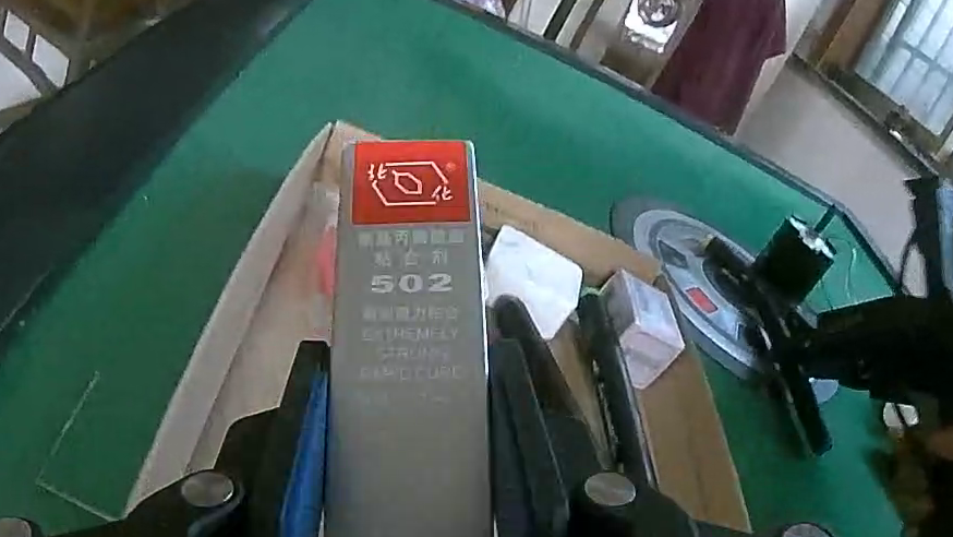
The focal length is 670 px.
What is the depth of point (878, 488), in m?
0.318
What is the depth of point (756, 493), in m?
0.277
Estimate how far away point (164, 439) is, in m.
0.152
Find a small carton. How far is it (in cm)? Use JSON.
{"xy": [407, 453], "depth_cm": 9.6}
